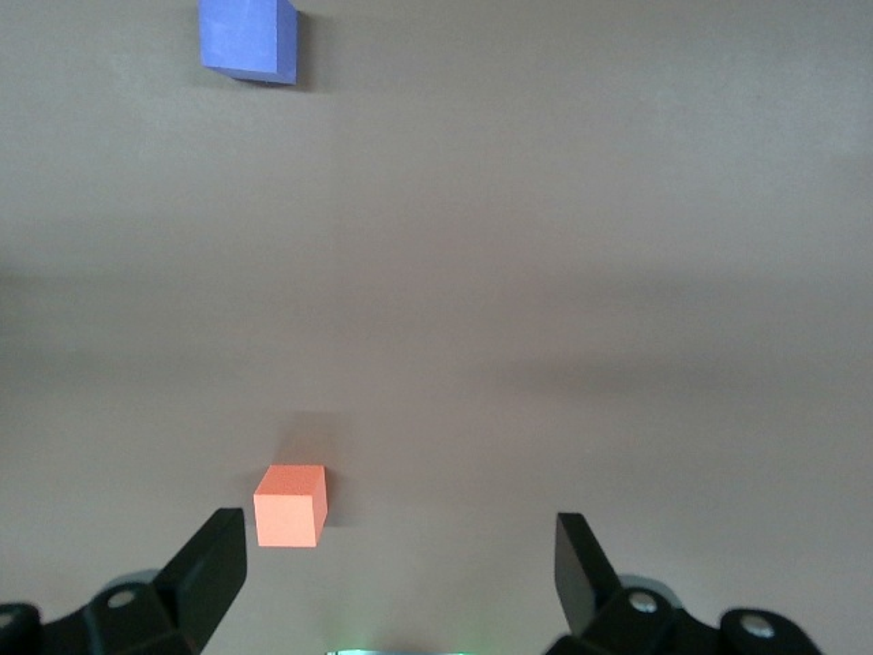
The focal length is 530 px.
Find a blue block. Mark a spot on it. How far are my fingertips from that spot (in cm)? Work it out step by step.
Where the fingertips would meet: pixel (405, 521), depth ≈ 16.4 cm
Blue block: pixel (247, 34), depth ≈ 40.6 cm
Forward = object depth − fingertip depth = 40.6 − 16.4 = 24.2 cm
Right of the fingertips ≈ -13.8 cm
Down from the fingertips ≈ -28.8 cm
Distance = √(forward² + right² + down²) = √(24.2² + (-13.8)² + (-28.8)²) = 40.1 cm
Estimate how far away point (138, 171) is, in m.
0.493
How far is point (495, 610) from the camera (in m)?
0.655
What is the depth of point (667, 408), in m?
0.572
